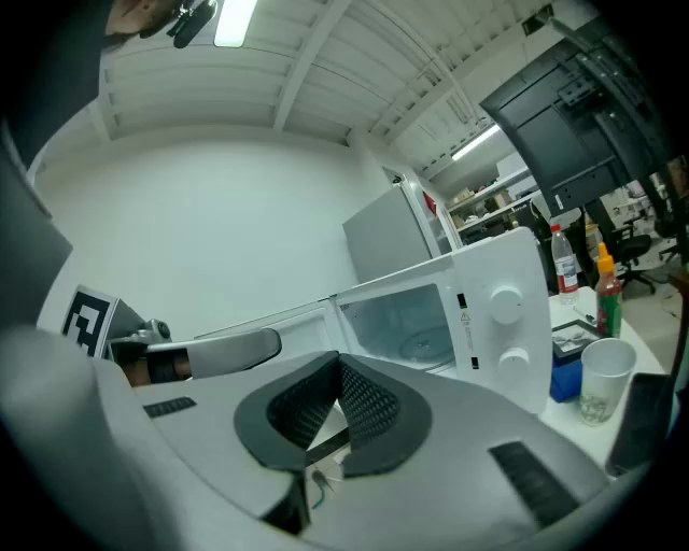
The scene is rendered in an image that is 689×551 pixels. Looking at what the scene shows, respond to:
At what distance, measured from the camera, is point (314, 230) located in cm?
113.3

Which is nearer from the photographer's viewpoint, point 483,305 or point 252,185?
point 483,305

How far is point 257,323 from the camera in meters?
0.346

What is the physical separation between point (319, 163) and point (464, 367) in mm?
1766

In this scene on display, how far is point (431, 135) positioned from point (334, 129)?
1.627 meters

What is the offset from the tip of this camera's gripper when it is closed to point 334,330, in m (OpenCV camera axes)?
(-0.017, 0.109, 0.332)

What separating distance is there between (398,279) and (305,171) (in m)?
1.398

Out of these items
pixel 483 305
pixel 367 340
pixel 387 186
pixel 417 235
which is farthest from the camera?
pixel 387 186

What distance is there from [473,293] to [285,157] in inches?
63.68

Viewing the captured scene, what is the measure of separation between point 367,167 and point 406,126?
1002mm

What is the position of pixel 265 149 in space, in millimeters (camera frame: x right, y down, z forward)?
(-669, -1072, 1129)

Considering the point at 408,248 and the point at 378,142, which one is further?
the point at 378,142

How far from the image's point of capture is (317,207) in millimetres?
1213

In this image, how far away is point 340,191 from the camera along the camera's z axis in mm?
1416

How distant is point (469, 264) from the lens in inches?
6.51

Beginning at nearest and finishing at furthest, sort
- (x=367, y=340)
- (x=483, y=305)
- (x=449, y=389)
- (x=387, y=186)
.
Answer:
1. (x=449, y=389)
2. (x=483, y=305)
3. (x=367, y=340)
4. (x=387, y=186)

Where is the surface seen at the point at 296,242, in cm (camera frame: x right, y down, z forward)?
(-30.2, -19.7, 103.1)

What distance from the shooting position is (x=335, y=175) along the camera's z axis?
4.775 ft

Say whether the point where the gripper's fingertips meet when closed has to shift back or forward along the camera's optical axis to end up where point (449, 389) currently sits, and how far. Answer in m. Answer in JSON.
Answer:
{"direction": "back", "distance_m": 0.050}

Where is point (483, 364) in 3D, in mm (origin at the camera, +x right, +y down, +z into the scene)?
(196, 127, 166)

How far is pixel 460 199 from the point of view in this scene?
2478mm

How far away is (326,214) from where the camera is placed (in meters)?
1.237

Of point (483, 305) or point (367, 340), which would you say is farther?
point (367, 340)

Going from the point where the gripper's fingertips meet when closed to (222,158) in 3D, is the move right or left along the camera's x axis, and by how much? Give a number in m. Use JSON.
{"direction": "left", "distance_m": 0.896}

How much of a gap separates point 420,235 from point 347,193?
0.933 m

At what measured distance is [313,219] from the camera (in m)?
1.160

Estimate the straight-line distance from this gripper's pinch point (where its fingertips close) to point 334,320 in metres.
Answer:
0.350
